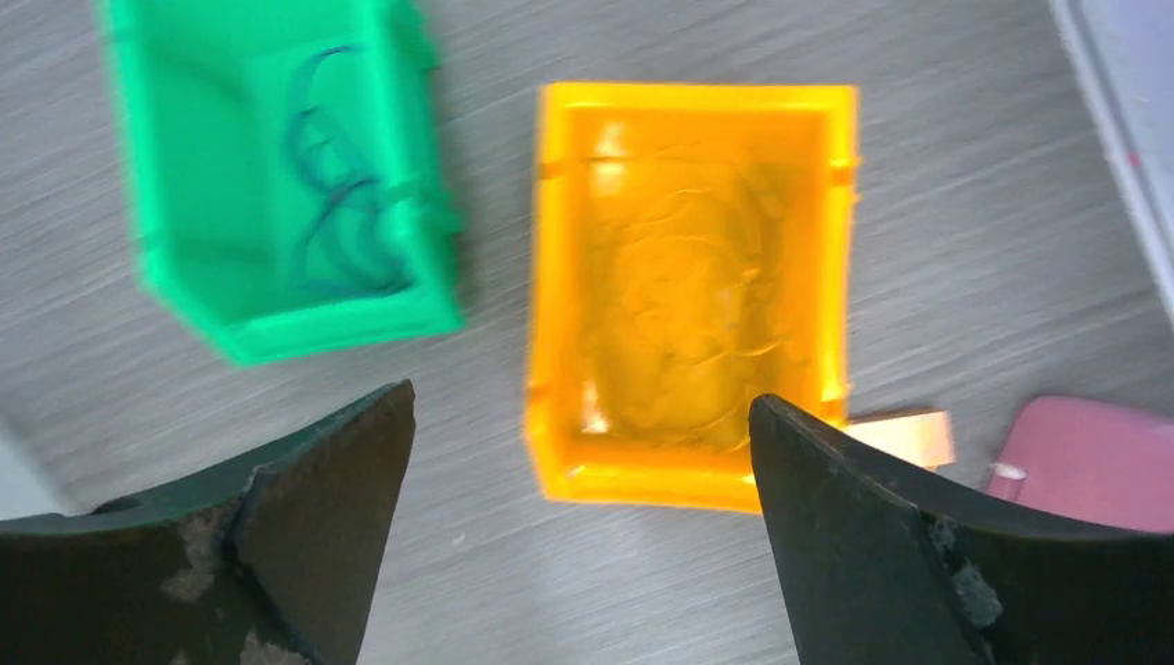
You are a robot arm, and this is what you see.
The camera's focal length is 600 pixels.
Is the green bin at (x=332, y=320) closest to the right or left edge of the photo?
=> left
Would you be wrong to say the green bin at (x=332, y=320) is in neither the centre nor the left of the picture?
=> yes
